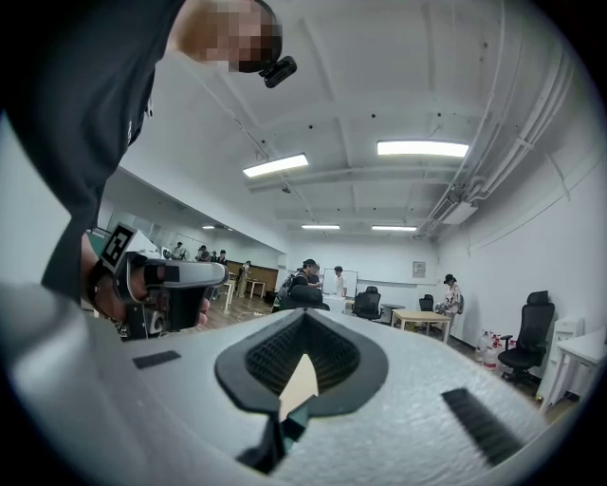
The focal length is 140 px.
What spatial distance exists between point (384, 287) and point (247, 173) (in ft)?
17.003

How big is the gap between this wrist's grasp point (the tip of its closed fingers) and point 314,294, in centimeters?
146.8

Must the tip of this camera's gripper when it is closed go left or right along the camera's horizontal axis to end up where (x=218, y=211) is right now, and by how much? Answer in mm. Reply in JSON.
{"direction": "left", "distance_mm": 2075}

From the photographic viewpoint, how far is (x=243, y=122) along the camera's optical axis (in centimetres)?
226.2

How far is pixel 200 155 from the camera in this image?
2515mm

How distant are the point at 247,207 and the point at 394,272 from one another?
17.283 feet

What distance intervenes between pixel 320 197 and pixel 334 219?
0.901m

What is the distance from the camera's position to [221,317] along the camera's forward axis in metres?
2.814

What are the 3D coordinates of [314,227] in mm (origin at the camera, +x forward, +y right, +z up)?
(4638, 318, 402)

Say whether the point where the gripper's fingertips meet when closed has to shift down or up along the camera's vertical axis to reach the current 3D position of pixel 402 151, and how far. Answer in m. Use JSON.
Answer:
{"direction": "up", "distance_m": 1.187}

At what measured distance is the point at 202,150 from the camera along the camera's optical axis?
2537 mm

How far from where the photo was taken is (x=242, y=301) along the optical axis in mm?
4886

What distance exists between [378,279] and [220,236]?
23.142ft

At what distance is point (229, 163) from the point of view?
10.940ft

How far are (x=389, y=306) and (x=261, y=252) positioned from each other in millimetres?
5577

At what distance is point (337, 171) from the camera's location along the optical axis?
9.614ft

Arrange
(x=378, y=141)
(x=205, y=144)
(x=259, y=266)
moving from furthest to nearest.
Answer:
1. (x=259, y=266)
2. (x=205, y=144)
3. (x=378, y=141)

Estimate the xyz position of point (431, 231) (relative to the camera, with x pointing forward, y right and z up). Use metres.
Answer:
(3.672, 4.015, 0.269)

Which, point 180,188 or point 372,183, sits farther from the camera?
point 372,183

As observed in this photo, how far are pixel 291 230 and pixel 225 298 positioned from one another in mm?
3854

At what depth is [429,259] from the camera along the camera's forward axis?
13.167 feet

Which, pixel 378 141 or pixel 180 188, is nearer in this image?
pixel 378 141

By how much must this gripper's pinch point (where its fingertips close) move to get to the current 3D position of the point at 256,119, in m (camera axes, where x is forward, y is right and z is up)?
(2.075, -0.913, 2.358)

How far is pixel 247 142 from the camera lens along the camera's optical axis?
2691 millimetres

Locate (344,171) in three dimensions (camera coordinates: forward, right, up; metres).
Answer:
(2.861, 0.866, 1.477)

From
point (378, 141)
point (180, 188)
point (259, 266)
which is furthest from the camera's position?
point (259, 266)

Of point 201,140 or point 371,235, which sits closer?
point 201,140
